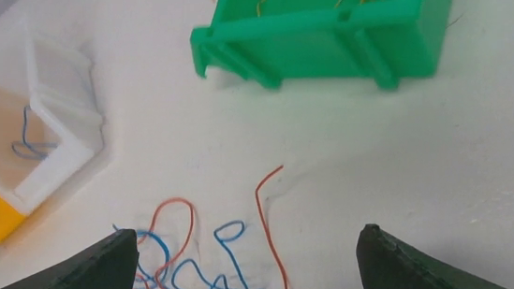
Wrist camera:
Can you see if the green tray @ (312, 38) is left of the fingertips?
no

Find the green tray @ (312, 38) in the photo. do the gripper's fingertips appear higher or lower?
lower

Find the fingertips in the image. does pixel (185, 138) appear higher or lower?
higher

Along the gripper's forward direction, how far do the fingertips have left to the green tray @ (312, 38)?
12.3 cm

